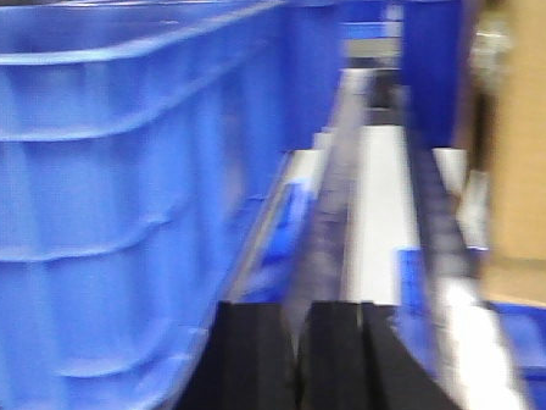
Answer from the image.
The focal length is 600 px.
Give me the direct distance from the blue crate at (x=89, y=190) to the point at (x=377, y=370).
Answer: I get 17.5 cm.
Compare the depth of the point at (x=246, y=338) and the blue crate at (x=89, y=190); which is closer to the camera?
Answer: The point at (x=246, y=338), by the look of it.
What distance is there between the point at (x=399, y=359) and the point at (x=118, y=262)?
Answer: roughly 18.3 cm
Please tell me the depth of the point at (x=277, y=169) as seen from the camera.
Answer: The camera is 60.1 cm from the point at (x=277, y=169).
